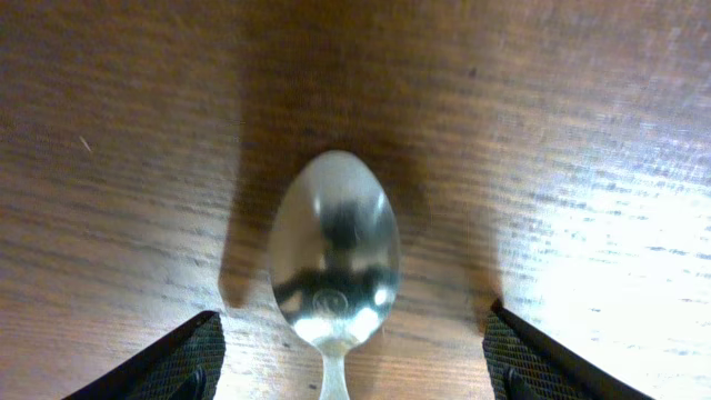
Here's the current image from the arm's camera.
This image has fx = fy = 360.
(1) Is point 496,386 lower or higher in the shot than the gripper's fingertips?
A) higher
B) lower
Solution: B) lower
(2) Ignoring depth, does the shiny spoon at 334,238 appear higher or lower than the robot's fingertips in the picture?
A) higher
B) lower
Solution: A) higher
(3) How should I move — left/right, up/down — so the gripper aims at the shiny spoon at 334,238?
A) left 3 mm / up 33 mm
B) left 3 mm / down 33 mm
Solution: A) left 3 mm / up 33 mm
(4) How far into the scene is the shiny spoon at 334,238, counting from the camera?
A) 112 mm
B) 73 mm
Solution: B) 73 mm
